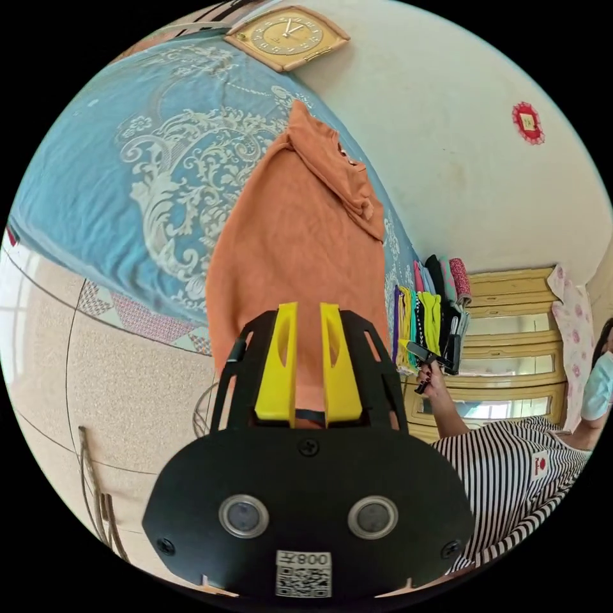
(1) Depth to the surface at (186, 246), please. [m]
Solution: 0.179
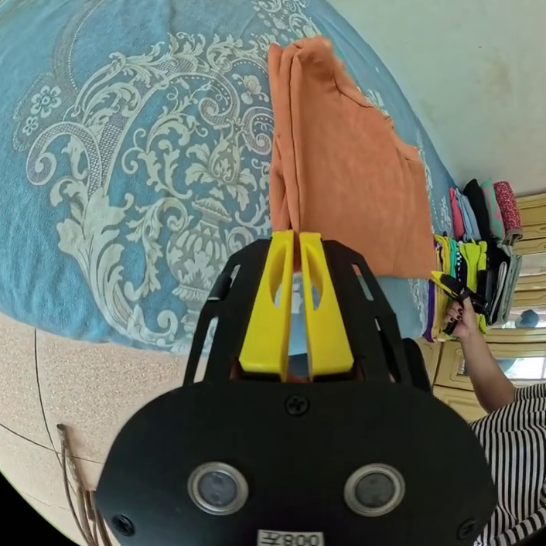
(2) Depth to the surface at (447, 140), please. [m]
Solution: 0.791
